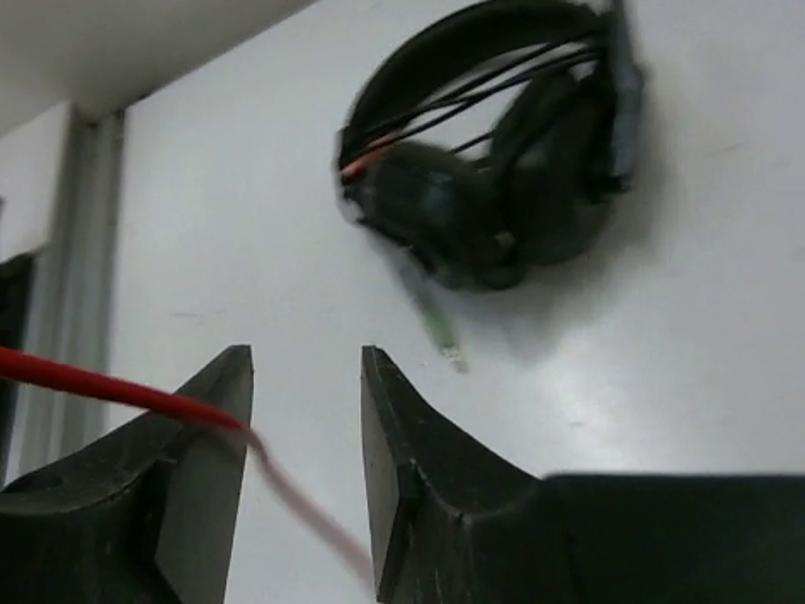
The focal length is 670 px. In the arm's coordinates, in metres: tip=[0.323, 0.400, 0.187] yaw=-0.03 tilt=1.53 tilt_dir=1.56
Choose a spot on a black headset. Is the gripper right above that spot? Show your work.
Black headset: pixel (506, 213)
Spot straight below the gripper: (508, 554)
Offset right in the image ≈ 0.035 m
Offset up in the image ≈ 0.120 m
Image right, in the arm's axes = (cos(yaw), sin(yaw)) = (cos(-0.03), sin(-0.03)) = (1.000, -0.030)
Image up, in the arm's axes = (-sin(yaw), cos(yaw)) = (0.030, 1.000)
Move = offset right × image right + offset up × image up = 0.035 × (1.000, -0.030) + 0.120 × (0.030, 1.000) = (0.039, 0.119) m
New position = tip + move = (0.323, 0.400) + (0.039, 0.119) = (0.362, 0.519) m
Distance to move = √(0.039² + 0.119²) = 0.125 m
Lined up (within 0.02 m)? 0.125 ≥ 0.02, so no
